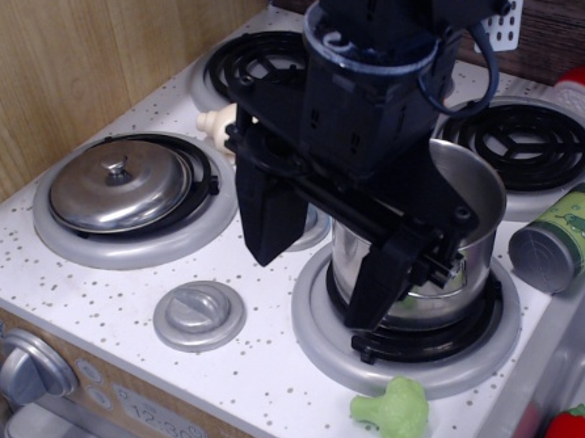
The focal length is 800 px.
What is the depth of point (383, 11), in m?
0.213
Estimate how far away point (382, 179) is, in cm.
25.9
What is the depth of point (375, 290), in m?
0.274
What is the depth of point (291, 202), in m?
0.308
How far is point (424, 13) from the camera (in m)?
0.218
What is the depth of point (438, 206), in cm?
25.4
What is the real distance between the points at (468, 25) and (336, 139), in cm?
5.4
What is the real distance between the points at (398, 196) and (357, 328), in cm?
6.2
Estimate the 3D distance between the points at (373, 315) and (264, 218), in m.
0.055
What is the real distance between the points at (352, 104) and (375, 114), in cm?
0.8
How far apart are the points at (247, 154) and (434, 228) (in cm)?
7.1
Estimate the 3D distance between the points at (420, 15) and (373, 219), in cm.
7.5
